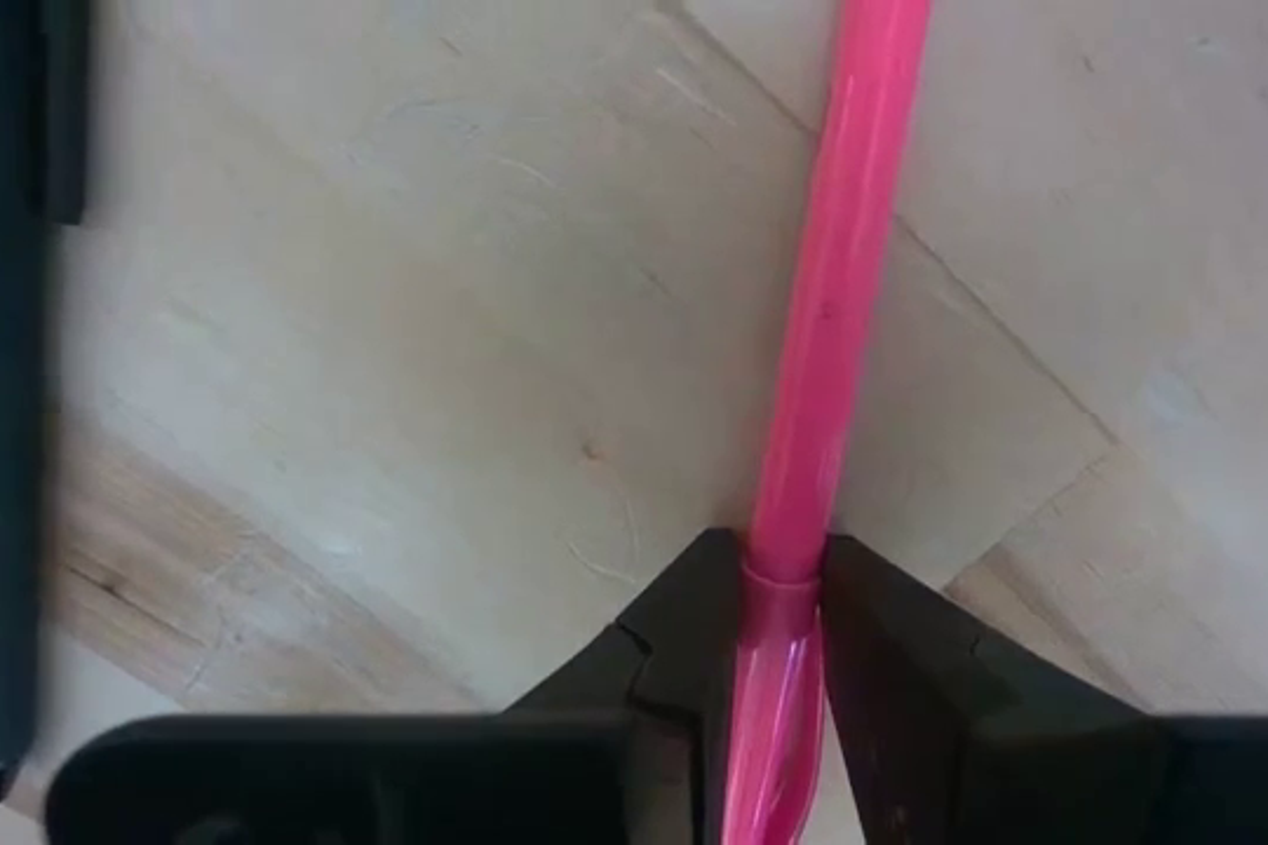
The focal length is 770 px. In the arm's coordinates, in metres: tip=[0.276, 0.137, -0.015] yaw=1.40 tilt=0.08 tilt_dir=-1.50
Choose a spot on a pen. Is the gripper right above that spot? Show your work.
Pen: at (818, 280)
Where the gripper would land: (774, 558)
Error right in the image ≈ 0.003 m
Error up in the image ≈ 0.040 m
Image right, in the arm's axes = (cos(yaw), sin(yaw)) = (cos(1.40), sin(1.40)) = (0.170, 0.985)
Image up, in the arm's axes = (-sin(yaw), cos(yaw)) = (-0.985, 0.170)
Move = error right × image right + error up × image up = 0.003 × (0.170, 0.985) + 0.040 × (-0.985, 0.170) = (-0.039, 0.010) m
Goal = tip + move = (0.276, 0.137) + (-0.039, 0.010) = (0.237, 0.147) m
Length of the move = √((-0.039)² + 0.010²) = 0.040 m
Lined up (within 0.02 m)? 0.040 ≥ 0.02, so no
